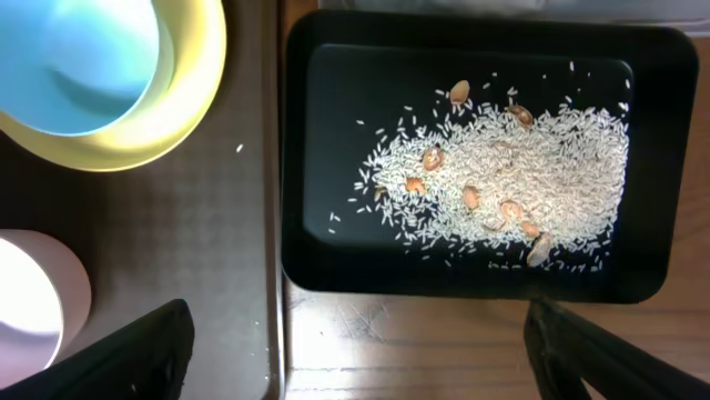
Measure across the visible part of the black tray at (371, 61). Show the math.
Real size ≈ 28.0 cm
Opposite edges: (283, 148), (681, 169)
Apparent size = √((681 − 283)² + (169 − 148)²) = 399 px
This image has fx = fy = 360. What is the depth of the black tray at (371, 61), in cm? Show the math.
Distance from the camera = focal length × real size / apparent size = 360 × 28.0 / 399 = 25.3 cm
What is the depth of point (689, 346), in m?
0.30
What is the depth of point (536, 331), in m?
0.09
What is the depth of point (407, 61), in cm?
27.1
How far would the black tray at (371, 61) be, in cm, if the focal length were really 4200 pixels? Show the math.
Distance from the camera = focal length × real size / apparent size = 4200 × 28.0 / 399 = 294.7 cm
